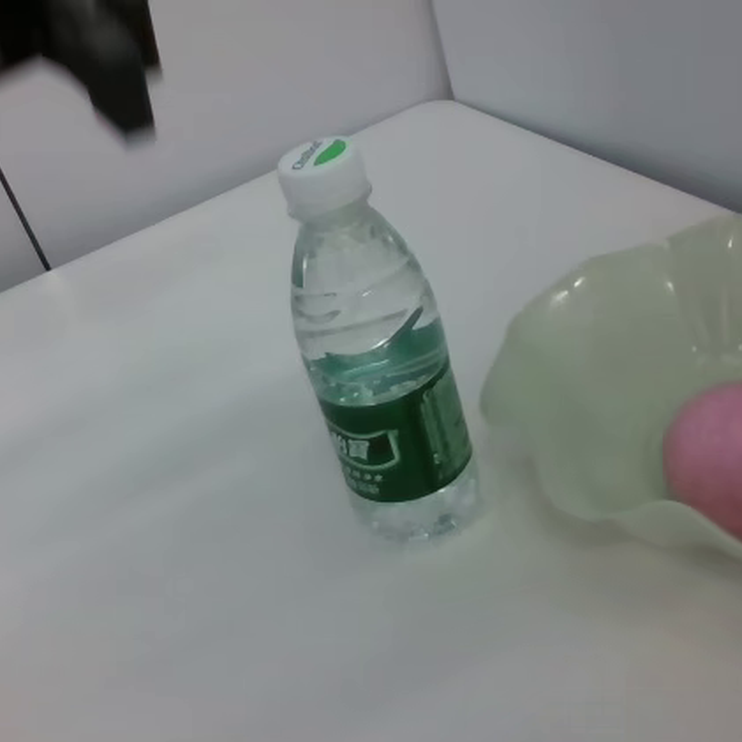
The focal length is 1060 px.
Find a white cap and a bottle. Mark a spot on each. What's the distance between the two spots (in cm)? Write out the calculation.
White cap: pixel (321, 175), depth ≈ 38.3 cm
Bottle: pixel (365, 309), depth ≈ 41.0 cm
Gap across the image ≈ 4.8 cm
Depth gap = 41.0 - 38.3 = 2.7 cm
Distance = √(gap across the image² + depth gap²) = √(4.8² + 2.7²) = 5.5 cm
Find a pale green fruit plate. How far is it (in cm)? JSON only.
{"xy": [725, 300], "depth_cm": 51.1}
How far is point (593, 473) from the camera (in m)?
0.461
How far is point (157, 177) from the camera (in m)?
0.851
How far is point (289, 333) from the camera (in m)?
0.656
